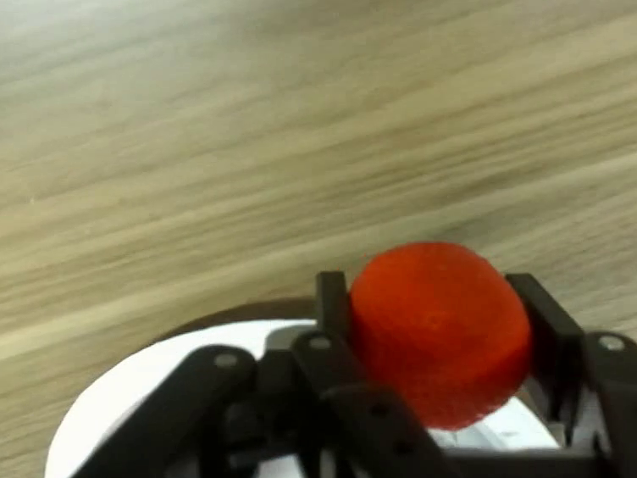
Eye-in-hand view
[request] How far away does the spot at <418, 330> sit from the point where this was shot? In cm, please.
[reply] Around 13.6 centimeters.
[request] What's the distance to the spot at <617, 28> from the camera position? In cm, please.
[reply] Estimated at 18.5 centimeters.
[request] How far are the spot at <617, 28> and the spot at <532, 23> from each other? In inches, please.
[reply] Close to 1.0 inches.
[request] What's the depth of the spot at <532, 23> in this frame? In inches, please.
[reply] Roughly 7.3 inches.
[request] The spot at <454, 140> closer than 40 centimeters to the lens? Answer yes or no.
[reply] yes
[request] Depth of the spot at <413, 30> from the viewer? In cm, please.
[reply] Around 18.9 centimeters.
